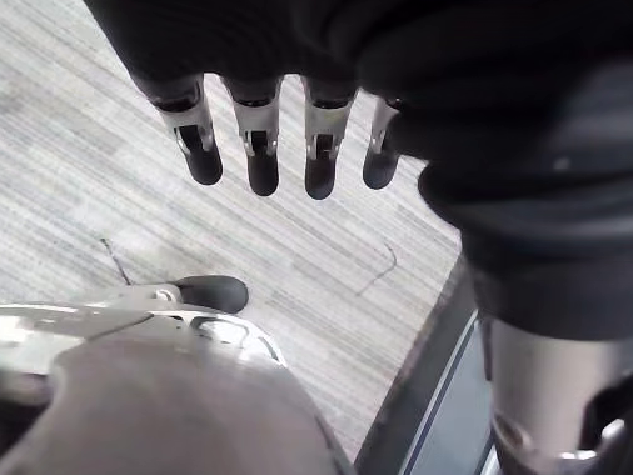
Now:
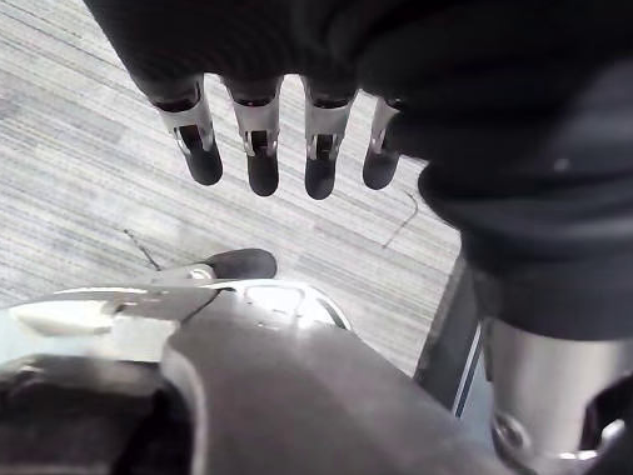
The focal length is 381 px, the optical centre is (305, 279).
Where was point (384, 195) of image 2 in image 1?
[365, 244]
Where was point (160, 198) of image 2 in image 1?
[144, 213]
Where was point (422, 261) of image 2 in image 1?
[393, 315]
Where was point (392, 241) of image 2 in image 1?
[366, 291]
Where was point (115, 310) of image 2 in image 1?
[32, 326]
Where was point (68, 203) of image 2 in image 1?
[50, 204]
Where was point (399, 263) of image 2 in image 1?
[371, 313]
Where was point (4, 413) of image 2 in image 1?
on the gripper
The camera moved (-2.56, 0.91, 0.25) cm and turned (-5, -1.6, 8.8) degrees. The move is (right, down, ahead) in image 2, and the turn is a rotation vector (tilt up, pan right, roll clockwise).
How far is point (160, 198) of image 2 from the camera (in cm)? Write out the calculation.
Same point in image 1: (144, 213)
Lens distortion: small
Without the rotation = (144, 213) rotated by (5, 1.6, -8.8) degrees = (143, 204)
Disparity in x = 143 − 160 = -17 px
Pixels from centre = 143 − 305 = -162 px
Depth = (focal length × move right − pixels from centre × move ahead) / disparity = (381 × (-2.56) − (-162) × 0.25) / (-17) = (-975.36 − (-40.5)) / (-17) = -934.86 / (-17) = 55.0 cm
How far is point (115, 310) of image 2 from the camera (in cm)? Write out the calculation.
Same point in image 1: (32, 326)
Lens distortion: small
Without the rotation = (32, 326) rotated by (5, 1.6, -8.8) degrees = (58, 331)
Disparity in x = 58 − 115 = -57 px
Pixels from centre = 58 − 305 = -247 px
Depth = (focal length × move right − pixels from centre × move ahead) / disparity = (381 × (-2.56) − (-247) × 0.25) / (-57) = (-975.36 − (-61.75)) / (-57) = -913.61 / (-57) = 16.0 cm
